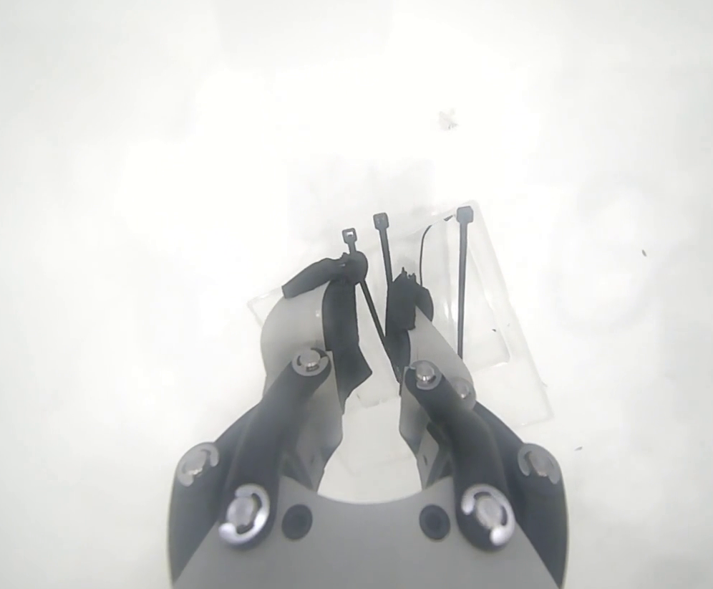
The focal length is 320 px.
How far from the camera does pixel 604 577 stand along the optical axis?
0.650 ft

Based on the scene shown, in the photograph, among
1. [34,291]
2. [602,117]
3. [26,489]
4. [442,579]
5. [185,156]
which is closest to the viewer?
[442,579]

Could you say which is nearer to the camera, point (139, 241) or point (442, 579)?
point (442, 579)

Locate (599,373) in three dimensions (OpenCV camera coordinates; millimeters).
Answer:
(126, 41, 158)

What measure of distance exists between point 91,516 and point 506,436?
1.011 ft

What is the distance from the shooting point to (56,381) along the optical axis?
0.21 m

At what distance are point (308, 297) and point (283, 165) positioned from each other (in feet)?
0.23

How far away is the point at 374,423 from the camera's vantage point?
186 mm

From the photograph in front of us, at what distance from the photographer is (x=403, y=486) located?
0.20 meters

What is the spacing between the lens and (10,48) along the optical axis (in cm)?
15.1

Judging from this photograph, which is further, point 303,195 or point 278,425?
point 303,195

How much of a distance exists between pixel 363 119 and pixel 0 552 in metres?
0.42

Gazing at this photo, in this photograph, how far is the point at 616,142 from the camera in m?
0.13

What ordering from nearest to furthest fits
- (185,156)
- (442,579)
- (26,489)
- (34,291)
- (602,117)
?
(442,579), (602,117), (185,156), (34,291), (26,489)

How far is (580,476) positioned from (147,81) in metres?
0.30

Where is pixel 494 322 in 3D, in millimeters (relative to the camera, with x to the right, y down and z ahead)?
(70, 14, 158)

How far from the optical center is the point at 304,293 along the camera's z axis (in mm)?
119

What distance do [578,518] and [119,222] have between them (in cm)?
30.9

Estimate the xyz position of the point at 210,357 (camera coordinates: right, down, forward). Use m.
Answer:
(-0.083, 0.036, 0.188)

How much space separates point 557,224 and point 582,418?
0.11m

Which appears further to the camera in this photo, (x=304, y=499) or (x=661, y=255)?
(x=661, y=255)

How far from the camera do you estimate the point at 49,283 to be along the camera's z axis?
0.19m

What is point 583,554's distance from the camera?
0.638 ft
